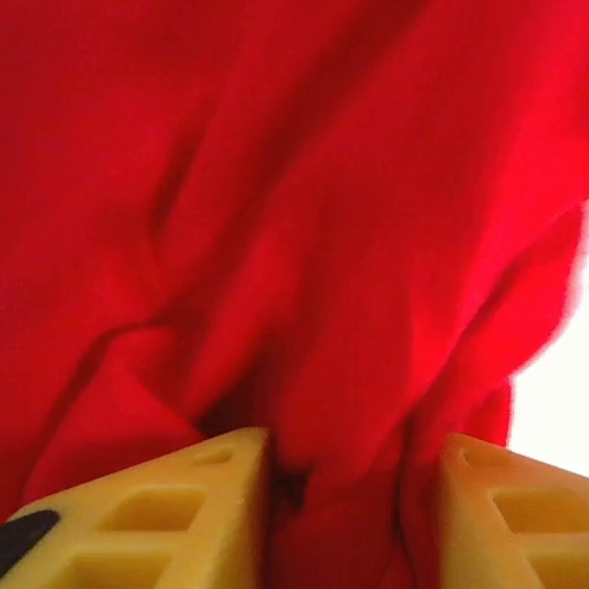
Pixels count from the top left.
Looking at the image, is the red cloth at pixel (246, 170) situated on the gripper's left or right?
From what I can see, left.
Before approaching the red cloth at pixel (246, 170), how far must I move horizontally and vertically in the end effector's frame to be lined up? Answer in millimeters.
Move the gripper 18 millimeters left and 43 millimeters up.
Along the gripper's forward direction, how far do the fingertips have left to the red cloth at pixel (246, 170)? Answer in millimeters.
24 millimeters ahead.
